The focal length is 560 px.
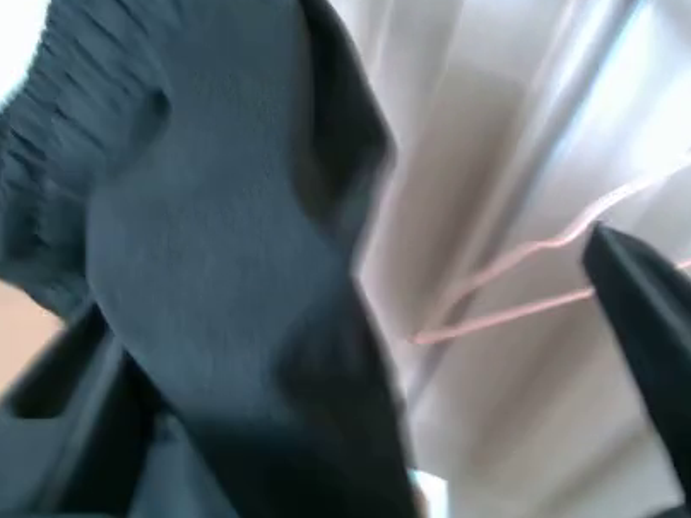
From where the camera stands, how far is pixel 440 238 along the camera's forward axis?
1.005 meters

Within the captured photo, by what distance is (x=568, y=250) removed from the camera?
2.461ft

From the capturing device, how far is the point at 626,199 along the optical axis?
64.7 cm

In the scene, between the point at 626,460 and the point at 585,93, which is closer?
the point at 585,93

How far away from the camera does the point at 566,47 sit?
0.635m

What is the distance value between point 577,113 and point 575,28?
0.306 feet

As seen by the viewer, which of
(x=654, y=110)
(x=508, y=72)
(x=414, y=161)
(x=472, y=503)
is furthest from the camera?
(x=472, y=503)

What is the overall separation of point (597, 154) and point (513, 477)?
62.9cm

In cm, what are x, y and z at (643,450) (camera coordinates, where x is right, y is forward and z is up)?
(42.4, 77.0, -27.2)

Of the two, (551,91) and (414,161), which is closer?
(551,91)

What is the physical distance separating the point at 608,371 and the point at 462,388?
1.081 feet

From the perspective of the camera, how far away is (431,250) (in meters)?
1.033

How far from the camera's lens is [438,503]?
1277 millimetres

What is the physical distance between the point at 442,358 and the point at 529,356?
15.3 centimetres

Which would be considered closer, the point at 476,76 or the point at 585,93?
the point at 585,93

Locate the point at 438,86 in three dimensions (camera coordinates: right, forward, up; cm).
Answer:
(13.6, 80.9, 25.1)

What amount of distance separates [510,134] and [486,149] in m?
0.055

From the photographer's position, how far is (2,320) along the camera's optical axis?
1330 millimetres

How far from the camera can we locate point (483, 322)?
0.895 m

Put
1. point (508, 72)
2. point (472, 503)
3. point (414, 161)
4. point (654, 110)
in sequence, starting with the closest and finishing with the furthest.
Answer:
point (654, 110)
point (508, 72)
point (414, 161)
point (472, 503)

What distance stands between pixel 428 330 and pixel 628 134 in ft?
1.734

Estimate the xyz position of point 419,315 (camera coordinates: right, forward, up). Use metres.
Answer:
(0.150, 1.108, -0.114)

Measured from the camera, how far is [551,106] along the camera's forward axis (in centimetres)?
67.2
